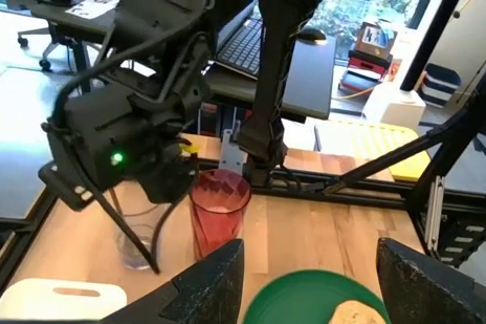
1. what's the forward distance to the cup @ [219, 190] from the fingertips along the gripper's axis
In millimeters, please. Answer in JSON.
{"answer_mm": 376}
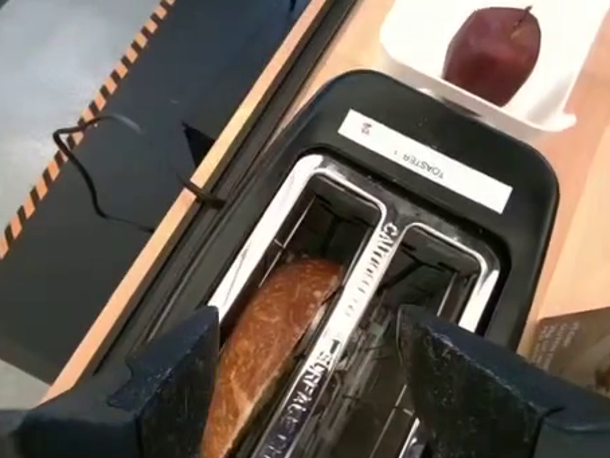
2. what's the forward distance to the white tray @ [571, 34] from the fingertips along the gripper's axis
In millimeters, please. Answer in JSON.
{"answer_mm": 283}
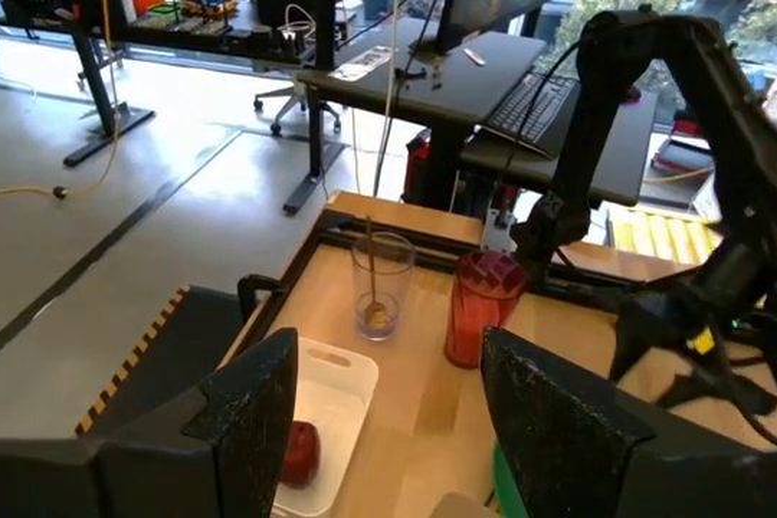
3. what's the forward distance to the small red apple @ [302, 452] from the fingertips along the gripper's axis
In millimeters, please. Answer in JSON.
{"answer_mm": 288}
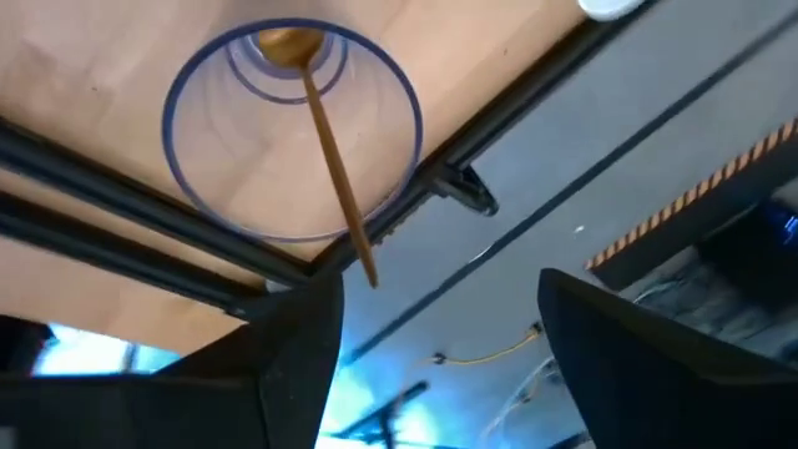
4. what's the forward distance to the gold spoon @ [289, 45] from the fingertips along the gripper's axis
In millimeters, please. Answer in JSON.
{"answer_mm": 146}
